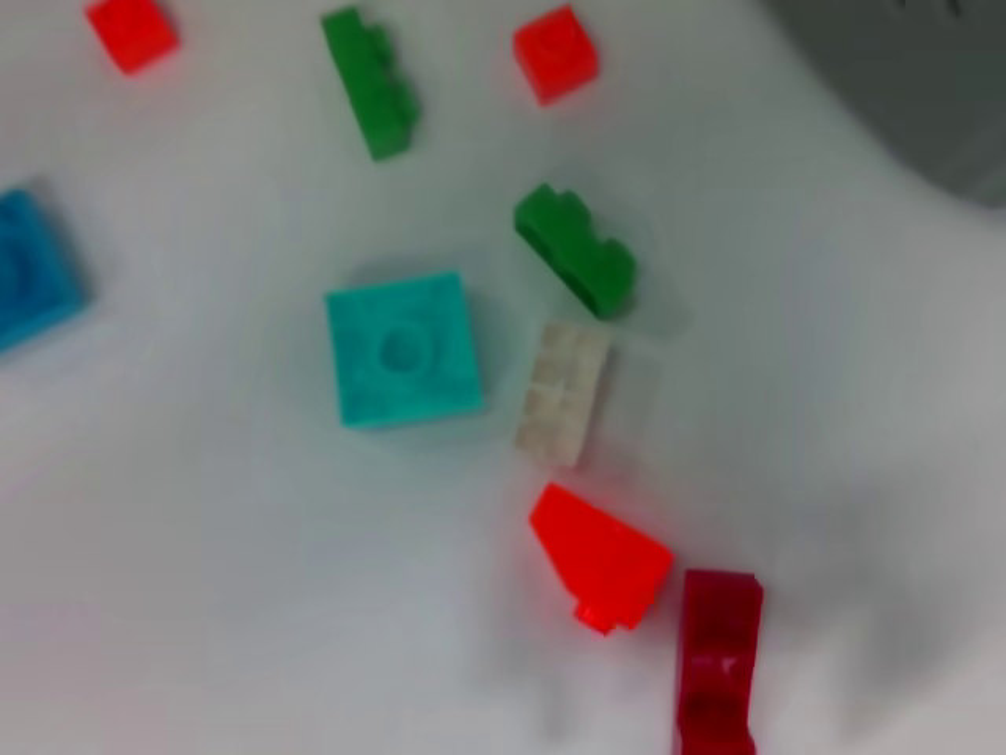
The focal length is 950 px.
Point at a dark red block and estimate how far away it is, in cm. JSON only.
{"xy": [719, 661], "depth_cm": 20.7}
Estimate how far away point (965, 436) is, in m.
0.222
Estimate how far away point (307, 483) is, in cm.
22.2
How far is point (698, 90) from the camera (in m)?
0.237
